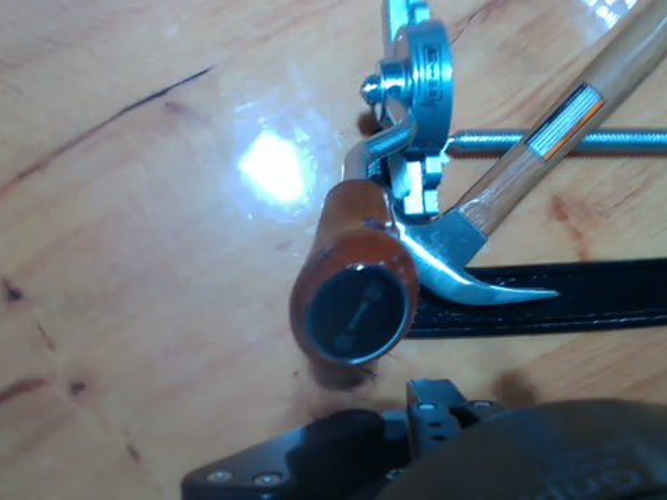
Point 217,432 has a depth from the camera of 42 cm.
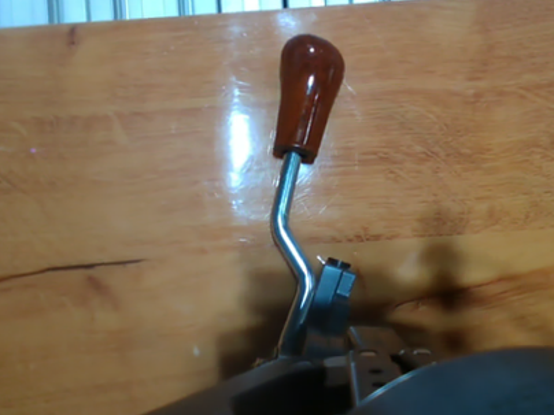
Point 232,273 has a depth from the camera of 43 cm.
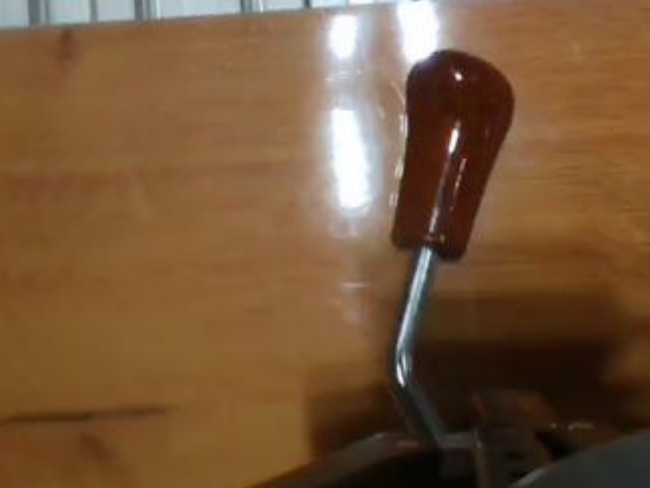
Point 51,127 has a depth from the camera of 39 cm.
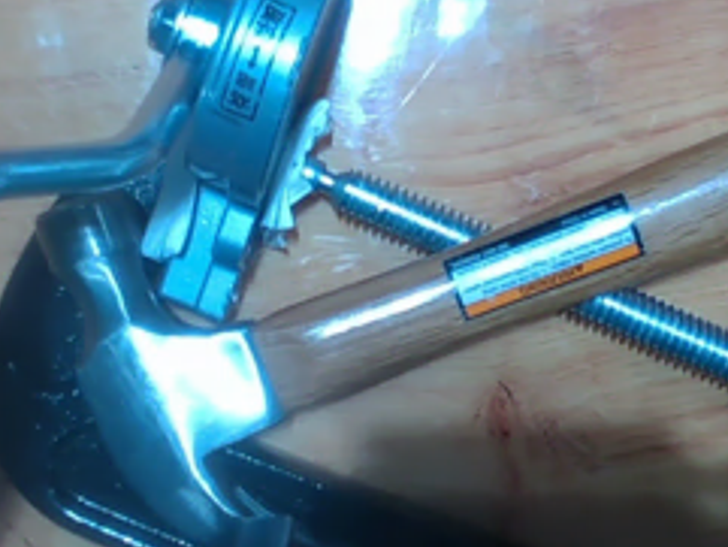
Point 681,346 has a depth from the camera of 41 cm.
